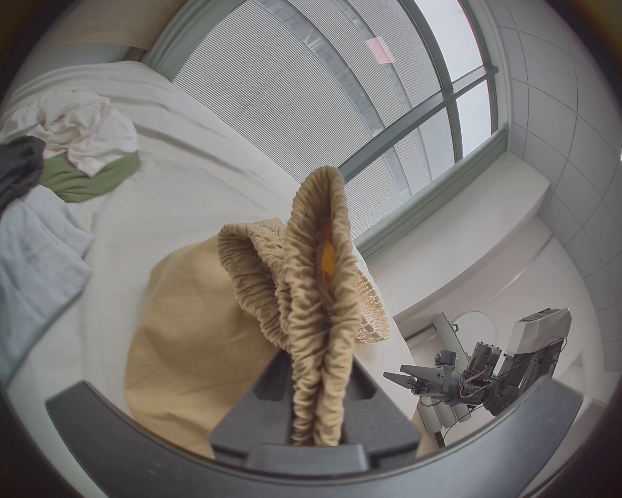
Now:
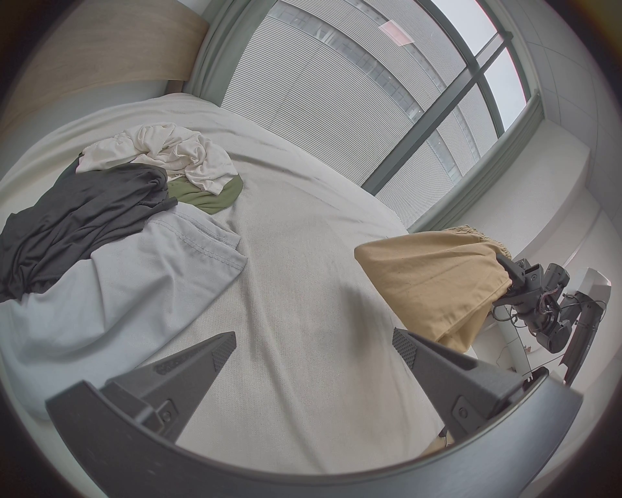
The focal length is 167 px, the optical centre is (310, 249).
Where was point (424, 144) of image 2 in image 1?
[379, 159]
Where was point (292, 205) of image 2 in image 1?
[198, 199]
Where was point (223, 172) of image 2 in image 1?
[111, 148]
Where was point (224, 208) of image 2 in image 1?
[98, 196]
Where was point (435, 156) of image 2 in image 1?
[389, 172]
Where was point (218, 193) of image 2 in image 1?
[93, 174]
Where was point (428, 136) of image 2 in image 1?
[383, 152]
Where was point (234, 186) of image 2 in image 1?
[121, 166]
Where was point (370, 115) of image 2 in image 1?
[330, 121]
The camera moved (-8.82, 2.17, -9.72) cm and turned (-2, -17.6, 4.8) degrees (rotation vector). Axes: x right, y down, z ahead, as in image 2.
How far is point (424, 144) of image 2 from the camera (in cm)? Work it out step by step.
Same point in image 1: (379, 159)
Lens distortion: too large to triangulate
Depth ≈ 107.3 cm
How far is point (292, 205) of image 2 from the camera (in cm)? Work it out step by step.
Same point in image 1: (198, 199)
Lens distortion: too large to triangulate
Depth ≈ 44.7 cm
